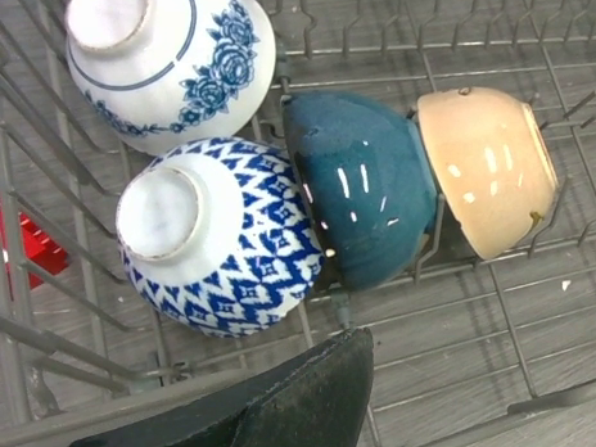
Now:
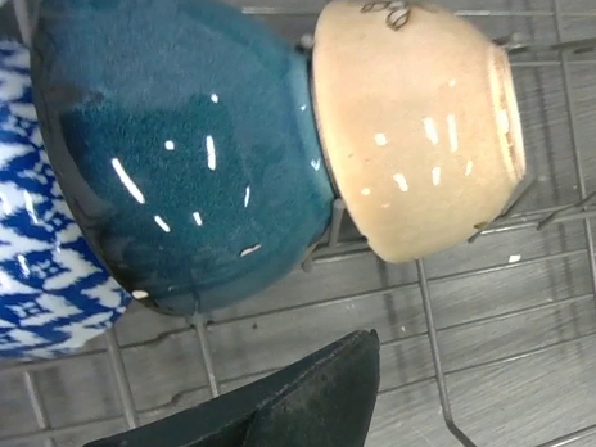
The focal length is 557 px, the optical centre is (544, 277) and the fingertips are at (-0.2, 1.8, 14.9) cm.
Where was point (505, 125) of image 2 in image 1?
[542, 152]
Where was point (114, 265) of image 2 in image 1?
[319, 229]
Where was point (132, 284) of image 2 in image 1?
[328, 242]
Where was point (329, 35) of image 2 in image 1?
[425, 101]
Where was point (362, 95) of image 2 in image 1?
[449, 135]
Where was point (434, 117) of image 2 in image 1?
[494, 147]
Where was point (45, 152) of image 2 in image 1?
[282, 175]
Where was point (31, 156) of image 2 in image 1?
[273, 177]
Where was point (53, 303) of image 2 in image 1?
[279, 267]
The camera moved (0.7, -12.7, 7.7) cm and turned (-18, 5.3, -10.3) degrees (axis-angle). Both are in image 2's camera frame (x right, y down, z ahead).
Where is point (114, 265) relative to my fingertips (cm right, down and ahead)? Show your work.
Match in image 1: (319, 229)
Lens distortion: small
Without the rotation = (319, 229) rotated by (18, -5.3, 10.3) degrees = (262, -17)
Disparity in y = -17 − 265 = -282 px
Pixels from centre = -17 − 277 = -294 px
Depth = (focal length × move down − pixels from centre × move ahead) / disparity = (557 × (-12.7) − (-294) × 7.7) / (-282) = (-7073.9 − (-2263.8)) / (-282) = -4810.1 / (-282) = 17.1 cm
Right of the camera ≈ -13.4 cm
Down from the camera ≈ -0.4 cm
Offset = (right, down, depth) − fingertips = (-13.4, -0.4, 17.1) − (-0.2, 1.8, 14.9) = (-13.2, -2.2, 2.2) cm
Between the fingers? no
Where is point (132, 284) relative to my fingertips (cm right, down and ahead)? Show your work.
Match in image 1: (328, 242)
Lens distortion: small
Without the rotation = (328, 242) rotated by (18, -5.3, 10.3) degrees = (272, 2)
Disparity in y = 2 − 284 = -282 px
Pixels from centre = 2 − 277 = -275 px
Depth = (focal length × move down − pixels from centre × move ahead) / disparity = (557 × (-12.7) − (-275) × 7.7) / (-282) = (-7073.9 − (-2117.5)) / (-282) = -4956.4 / (-282) = 17.6 cm
Right of the camera ≈ -13.2 cm
Down from the camera ≈ 0.2 cm
Offset = (right, down, depth) − fingertips = (-13.2, 0.2, 17.6) − (-0.2, 1.8, 14.9) = (-13.0, -1.6, 2.7) cm
Between the fingers? no
